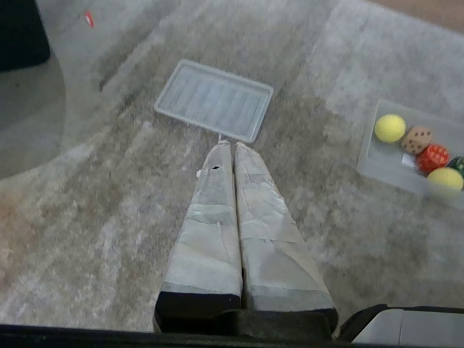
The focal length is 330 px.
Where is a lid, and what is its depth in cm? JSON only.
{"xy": [215, 100], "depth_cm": 85.8}
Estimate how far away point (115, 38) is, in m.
0.961
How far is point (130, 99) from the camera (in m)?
0.862
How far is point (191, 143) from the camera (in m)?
0.805
